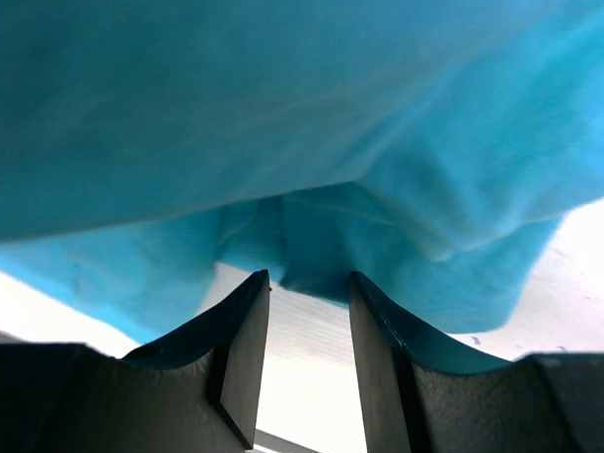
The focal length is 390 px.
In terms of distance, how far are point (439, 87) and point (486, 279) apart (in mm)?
77

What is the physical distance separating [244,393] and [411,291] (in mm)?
83

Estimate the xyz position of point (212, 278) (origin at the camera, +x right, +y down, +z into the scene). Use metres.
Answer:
(-0.042, 0.025, 0.185)

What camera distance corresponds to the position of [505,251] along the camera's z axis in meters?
0.143

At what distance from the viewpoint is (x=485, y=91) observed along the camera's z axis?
11.3 cm

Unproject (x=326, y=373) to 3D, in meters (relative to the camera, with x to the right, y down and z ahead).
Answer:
(0.013, 0.080, 0.208)

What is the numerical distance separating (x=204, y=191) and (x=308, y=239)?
44mm

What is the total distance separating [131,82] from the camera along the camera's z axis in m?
0.123

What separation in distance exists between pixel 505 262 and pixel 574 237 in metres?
0.030

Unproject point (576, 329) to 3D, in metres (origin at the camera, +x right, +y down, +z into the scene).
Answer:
(0.123, 0.046, 0.167)

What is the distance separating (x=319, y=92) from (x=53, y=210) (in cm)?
10.2

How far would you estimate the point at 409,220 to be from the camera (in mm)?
135

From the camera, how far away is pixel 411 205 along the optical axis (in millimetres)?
129

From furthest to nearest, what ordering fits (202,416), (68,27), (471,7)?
1. (68,27)
2. (471,7)
3. (202,416)

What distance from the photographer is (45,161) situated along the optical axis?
0.434ft

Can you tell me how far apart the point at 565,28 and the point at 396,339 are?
0.314 ft

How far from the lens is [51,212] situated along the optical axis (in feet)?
0.454

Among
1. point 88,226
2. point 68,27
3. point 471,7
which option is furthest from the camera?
point 88,226

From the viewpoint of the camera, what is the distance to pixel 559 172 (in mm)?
116

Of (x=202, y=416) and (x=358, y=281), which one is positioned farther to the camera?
(x=358, y=281)

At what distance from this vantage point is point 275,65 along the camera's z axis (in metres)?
0.112

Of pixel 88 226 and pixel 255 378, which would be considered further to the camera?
pixel 88 226
